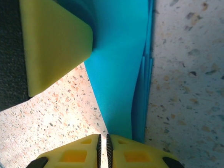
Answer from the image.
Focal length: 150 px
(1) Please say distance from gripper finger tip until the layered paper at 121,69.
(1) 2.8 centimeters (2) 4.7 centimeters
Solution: (2) 4.7 centimeters
